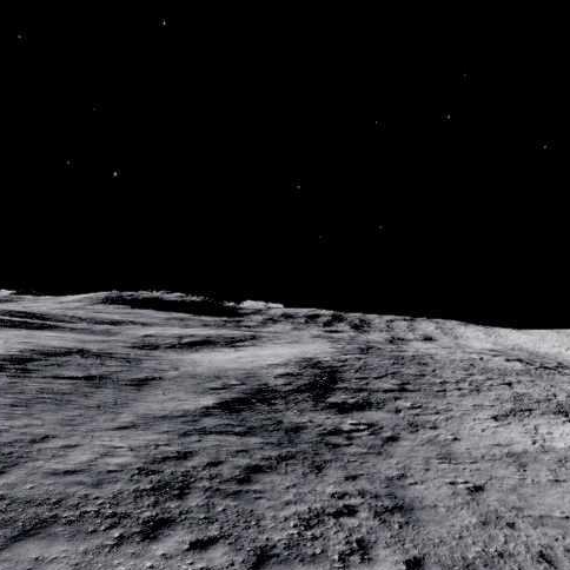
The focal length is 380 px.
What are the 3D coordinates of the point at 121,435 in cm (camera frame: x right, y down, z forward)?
(-537, 500, 1196)

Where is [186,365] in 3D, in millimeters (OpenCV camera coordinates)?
(-7134, 5995, 26693)

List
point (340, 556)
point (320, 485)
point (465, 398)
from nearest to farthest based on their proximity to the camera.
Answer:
point (340, 556) < point (320, 485) < point (465, 398)

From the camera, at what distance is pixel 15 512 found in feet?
22.0

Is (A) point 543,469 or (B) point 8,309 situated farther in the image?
(B) point 8,309

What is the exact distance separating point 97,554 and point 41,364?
58.5 ft

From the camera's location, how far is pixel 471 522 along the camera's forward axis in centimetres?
941

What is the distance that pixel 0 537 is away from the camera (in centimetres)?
593

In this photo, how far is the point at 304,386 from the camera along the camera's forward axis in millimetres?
23260

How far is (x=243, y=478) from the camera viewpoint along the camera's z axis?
10.0 m

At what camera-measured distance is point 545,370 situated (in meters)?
39.7

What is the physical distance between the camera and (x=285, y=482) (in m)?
10.3

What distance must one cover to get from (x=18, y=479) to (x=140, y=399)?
8.97m

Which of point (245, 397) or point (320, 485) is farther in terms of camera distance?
point (245, 397)

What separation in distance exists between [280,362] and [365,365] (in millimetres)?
7453

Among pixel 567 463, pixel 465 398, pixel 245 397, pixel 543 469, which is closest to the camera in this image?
pixel 543 469

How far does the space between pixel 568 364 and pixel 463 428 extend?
136ft

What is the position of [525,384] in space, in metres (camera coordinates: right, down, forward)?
(19.17, 8.16, 30.45)

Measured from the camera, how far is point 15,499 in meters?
7.12

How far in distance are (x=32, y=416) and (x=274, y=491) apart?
29.0 ft

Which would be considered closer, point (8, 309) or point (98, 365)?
point (98, 365)

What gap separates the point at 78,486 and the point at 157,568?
3359mm

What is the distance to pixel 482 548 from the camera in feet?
27.0
